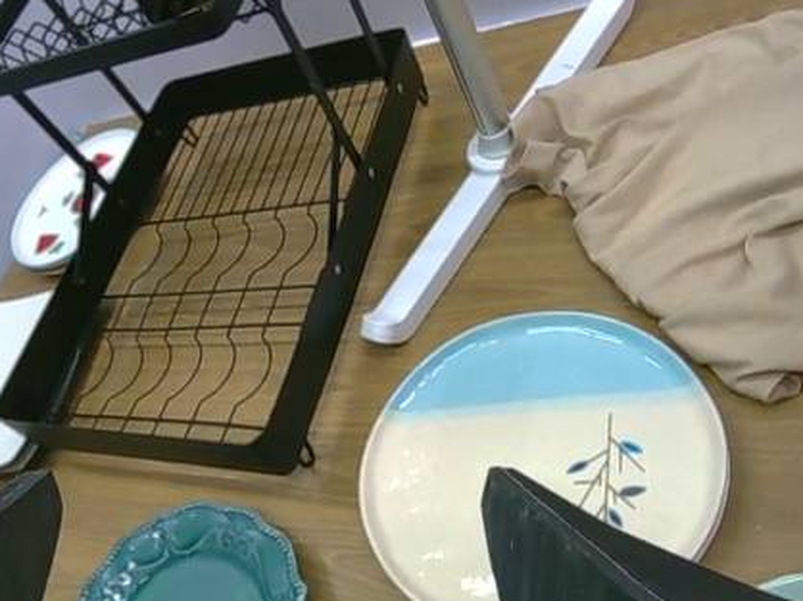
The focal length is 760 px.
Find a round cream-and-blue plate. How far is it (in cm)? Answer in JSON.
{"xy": [581, 402], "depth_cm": 44.7}
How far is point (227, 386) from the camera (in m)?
0.61
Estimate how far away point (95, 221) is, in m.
0.72
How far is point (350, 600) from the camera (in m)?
0.48
